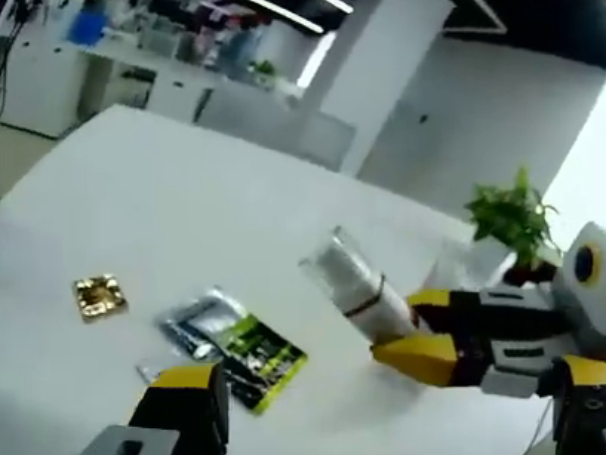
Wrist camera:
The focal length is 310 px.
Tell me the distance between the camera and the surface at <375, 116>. 9.2 feet.
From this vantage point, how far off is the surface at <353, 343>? 1.4 feet.
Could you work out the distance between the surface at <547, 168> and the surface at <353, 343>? 7.8 feet.
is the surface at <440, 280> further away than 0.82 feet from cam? Yes.
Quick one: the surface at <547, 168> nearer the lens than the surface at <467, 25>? Yes.
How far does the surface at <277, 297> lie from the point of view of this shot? 1.5 feet.
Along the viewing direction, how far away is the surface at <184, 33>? 10.7 feet.
